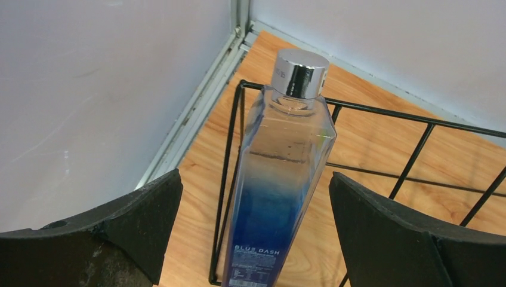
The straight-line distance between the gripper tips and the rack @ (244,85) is 94 millimetres.
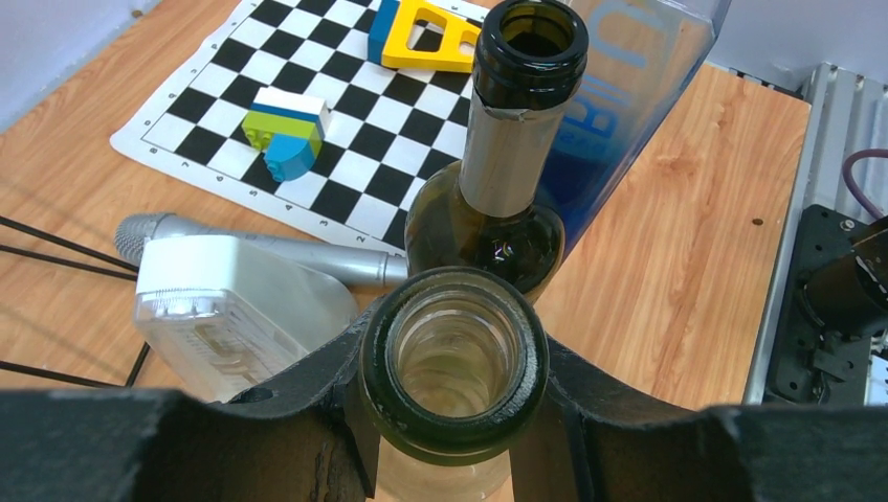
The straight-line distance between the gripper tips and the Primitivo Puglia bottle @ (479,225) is 39 millimetres.
